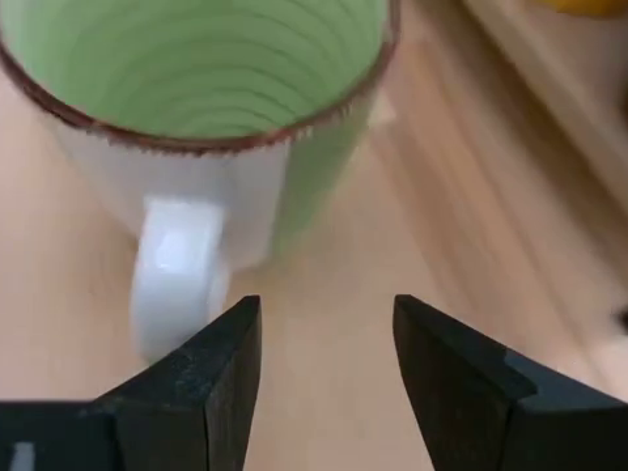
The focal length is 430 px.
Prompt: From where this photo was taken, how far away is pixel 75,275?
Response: 16.5 cm.

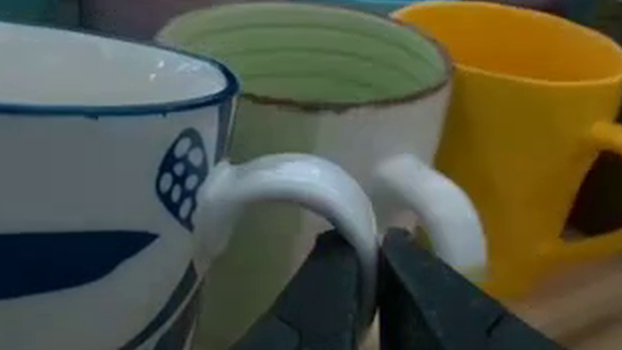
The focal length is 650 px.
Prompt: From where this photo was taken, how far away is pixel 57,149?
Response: 7.6 cm.

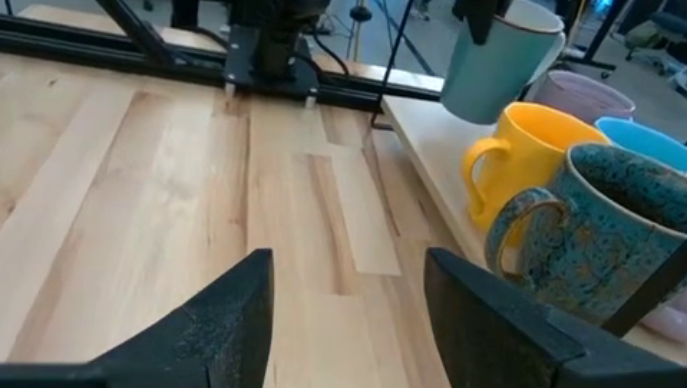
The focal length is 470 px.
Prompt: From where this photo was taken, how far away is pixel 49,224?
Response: 34.5 cm.

